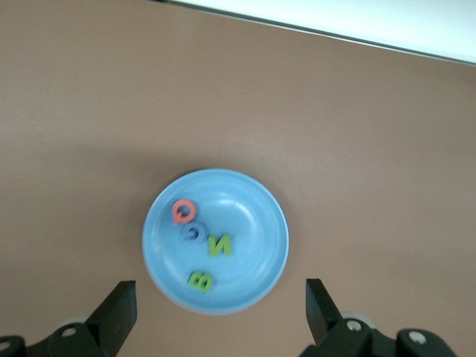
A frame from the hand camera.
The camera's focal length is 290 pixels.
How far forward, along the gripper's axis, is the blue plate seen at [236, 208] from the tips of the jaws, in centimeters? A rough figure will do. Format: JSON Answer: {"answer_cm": 24}
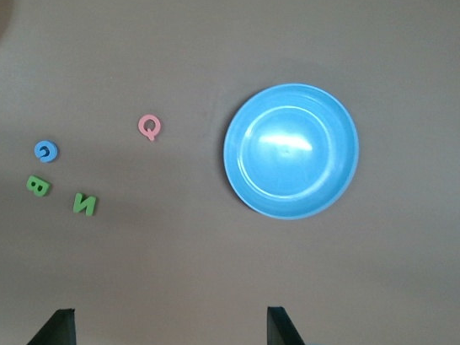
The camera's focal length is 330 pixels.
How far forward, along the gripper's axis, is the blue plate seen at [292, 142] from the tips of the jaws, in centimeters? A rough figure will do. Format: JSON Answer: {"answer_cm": 34}
